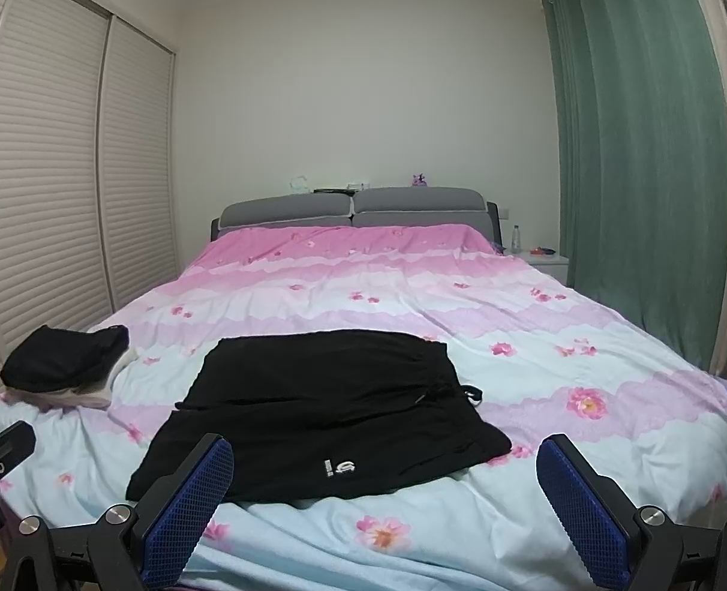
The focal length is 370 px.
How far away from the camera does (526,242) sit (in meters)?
2.604

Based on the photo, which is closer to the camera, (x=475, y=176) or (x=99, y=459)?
(x=99, y=459)

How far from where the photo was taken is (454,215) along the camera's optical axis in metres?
2.273

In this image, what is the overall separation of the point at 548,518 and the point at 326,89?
2.777 metres

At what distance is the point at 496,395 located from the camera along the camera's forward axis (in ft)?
1.994

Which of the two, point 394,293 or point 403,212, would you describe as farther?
point 403,212

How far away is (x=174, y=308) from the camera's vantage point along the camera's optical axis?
109.9cm

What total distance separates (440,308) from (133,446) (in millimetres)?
790

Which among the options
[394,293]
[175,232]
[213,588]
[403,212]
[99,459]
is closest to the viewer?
[213,588]

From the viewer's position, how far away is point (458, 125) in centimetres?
242.7

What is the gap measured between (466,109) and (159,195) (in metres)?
2.307

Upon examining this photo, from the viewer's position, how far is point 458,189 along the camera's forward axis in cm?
237.6

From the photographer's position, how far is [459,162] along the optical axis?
249.7 centimetres

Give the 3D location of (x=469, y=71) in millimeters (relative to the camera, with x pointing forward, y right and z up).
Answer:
(2304, 757, 1685)

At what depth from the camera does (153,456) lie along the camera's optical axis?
449 millimetres

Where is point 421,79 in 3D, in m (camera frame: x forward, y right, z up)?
(2.363, 0.403, 1.600)

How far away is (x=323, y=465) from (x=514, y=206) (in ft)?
8.351

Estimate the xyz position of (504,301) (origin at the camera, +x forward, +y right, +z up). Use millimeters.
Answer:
(973, 391, -13)

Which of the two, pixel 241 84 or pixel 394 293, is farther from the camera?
pixel 241 84

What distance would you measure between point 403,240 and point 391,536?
1639 mm

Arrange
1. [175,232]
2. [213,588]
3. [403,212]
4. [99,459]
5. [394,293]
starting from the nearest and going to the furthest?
[213,588] → [99,459] → [394,293] → [403,212] → [175,232]

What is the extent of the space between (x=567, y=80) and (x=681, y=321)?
1.795 meters

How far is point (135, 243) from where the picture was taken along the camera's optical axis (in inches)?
80.50
